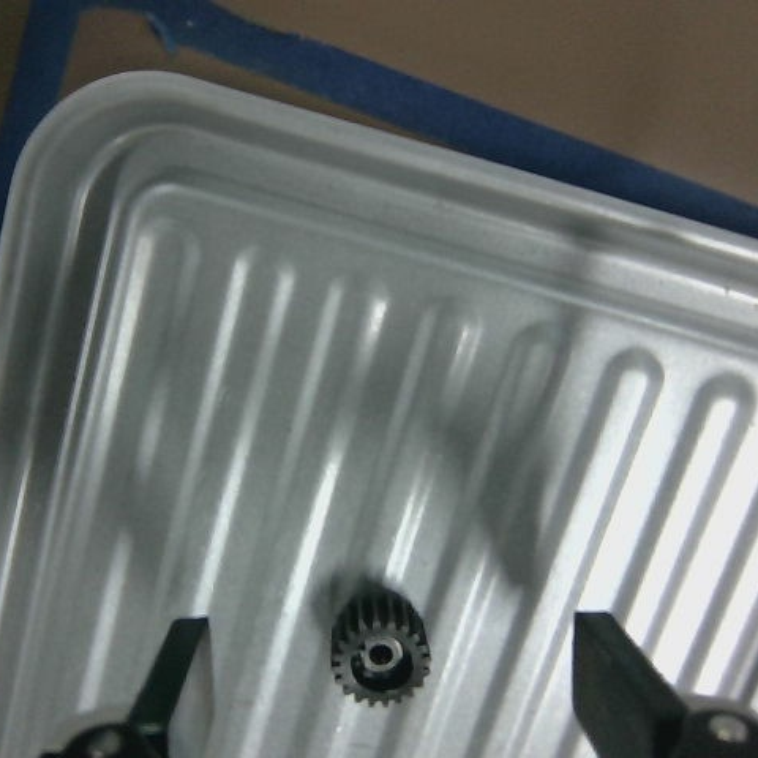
Is the small gear's width under 4 cm?
Options: Yes | No
Yes
How far is the small gear from where the picture was taken?
Options: 8.5 cm | 15.5 cm
15.5 cm
